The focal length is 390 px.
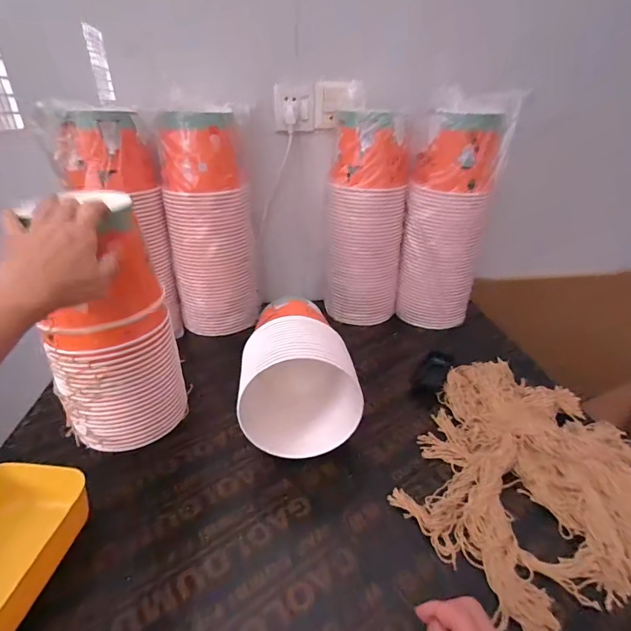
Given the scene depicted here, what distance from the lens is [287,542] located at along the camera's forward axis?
1.489 ft

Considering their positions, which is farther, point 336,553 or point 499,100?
point 499,100

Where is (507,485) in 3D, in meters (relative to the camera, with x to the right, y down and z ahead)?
(0.262, 0.232, 0.528)

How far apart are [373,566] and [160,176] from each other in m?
0.748

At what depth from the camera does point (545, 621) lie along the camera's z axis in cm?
37.9

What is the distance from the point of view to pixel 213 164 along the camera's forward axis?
0.718 meters

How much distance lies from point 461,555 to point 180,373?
1.555ft

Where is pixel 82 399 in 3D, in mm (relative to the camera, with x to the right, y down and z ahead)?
(-316, 114, 526)

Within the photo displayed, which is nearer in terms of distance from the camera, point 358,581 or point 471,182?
point 358,581

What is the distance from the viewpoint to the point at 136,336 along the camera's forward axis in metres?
0.534

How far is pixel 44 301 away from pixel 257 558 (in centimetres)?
34.8

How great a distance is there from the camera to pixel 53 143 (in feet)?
2.204

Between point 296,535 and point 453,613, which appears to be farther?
point 296,535

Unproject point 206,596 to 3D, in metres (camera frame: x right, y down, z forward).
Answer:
(-0.113, 0.292, 0.403)

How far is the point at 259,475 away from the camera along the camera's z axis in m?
0.532

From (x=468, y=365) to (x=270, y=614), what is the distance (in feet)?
1.583

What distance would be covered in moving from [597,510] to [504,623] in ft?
0.602

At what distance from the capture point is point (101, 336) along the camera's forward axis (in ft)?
1.648

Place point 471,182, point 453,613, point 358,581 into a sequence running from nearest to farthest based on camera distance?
point 453,613, point 358,581, point 471,182

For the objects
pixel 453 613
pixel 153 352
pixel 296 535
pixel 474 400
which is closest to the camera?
pixel 453 613

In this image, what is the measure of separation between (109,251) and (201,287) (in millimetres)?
356

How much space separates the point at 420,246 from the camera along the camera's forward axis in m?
0.809

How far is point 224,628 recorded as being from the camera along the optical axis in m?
0.377
